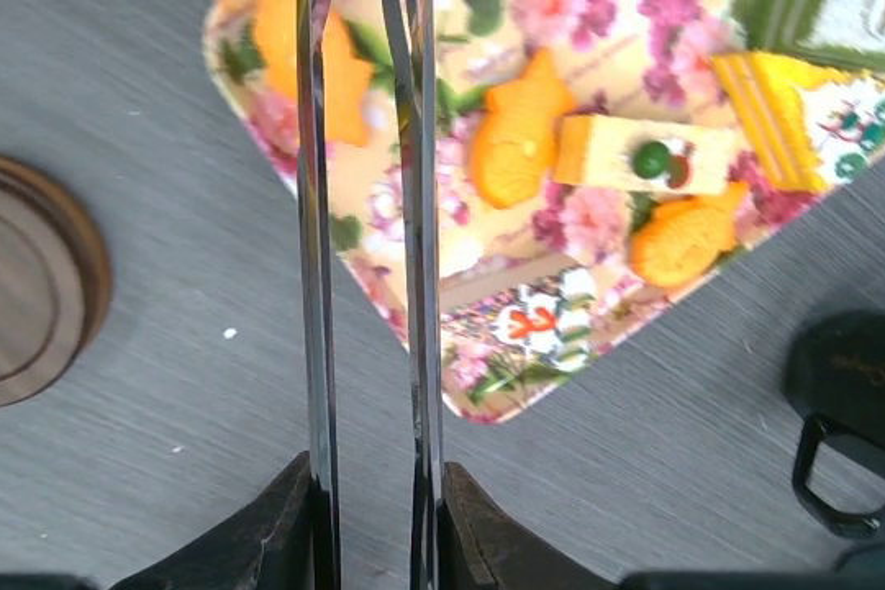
Prompt: What's the forward offset of the flowered tray at [543, 295] from the fingertips along the tool axis (inches)? Answer in a sentence.
Response: Counting only the direction the gripper points, the flowered tray at [543, 295] is ahead of the jaw tips by 4.8 inches.

Prompt: Measure the sideways offset of the flowered tray at [543, 295] from the jaws. Report lengths in inches. Answer in a sentence.
Response: The arm's lateral step to align the jaws with the flowered tray at [543, 295] is 2.6 inches right.

